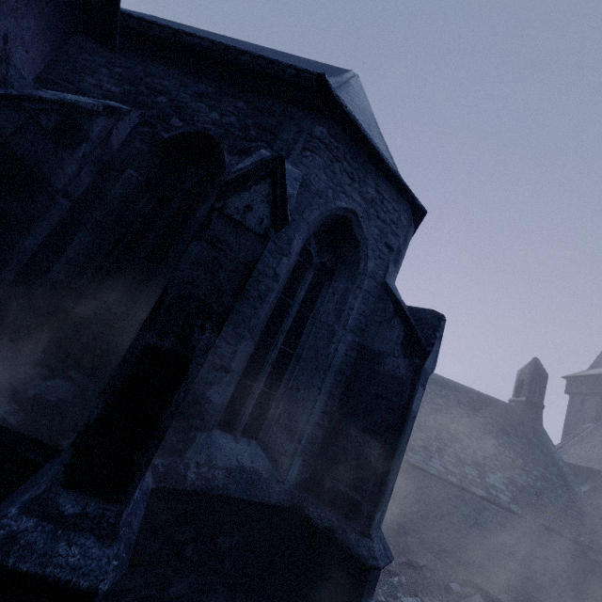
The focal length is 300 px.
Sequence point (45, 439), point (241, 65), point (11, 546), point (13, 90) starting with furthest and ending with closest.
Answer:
point (241, 65) → point (13, 90) → point (45, 439) → point (11, 546)

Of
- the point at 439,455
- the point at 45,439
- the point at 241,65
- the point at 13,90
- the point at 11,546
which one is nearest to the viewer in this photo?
the point at 11,546

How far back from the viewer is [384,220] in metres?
5.02

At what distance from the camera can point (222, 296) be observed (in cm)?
226

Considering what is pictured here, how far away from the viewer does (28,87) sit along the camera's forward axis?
10.7 feet

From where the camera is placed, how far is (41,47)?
14.2 feet

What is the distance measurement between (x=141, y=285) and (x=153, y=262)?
0.34m

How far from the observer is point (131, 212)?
4.17m

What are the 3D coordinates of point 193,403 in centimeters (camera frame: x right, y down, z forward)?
(-119, 113, 332)

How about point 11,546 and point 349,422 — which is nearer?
point 11,546

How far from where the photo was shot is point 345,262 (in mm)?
4961

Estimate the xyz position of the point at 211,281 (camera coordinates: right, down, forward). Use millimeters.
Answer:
(-670, -144, 2244)

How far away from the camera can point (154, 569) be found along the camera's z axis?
2.90m

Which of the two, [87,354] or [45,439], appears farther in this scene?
[87,354]

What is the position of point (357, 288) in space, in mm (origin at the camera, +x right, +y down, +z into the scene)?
(897, -200, 4746)

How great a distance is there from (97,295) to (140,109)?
2806 mm

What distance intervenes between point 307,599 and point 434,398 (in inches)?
756

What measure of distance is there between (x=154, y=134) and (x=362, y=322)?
4.13m

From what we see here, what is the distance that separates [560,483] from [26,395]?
23.7 m

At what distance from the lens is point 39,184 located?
3531mm

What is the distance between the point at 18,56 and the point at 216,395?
17.1ft

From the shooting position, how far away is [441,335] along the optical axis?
454 cm

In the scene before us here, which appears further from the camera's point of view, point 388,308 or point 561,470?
point 561,470
